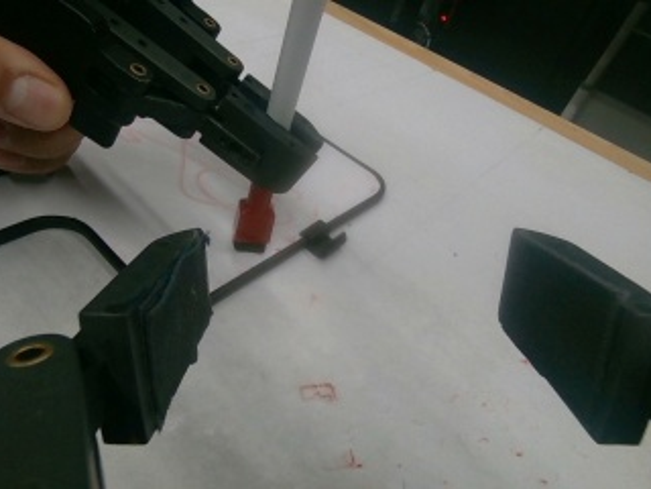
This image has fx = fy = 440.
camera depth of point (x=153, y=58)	148 mm.
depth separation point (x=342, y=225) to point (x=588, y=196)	88 mm.
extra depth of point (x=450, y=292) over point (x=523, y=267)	137 mm.
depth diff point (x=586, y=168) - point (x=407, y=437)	199 mm.
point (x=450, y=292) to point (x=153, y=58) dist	173 mm.
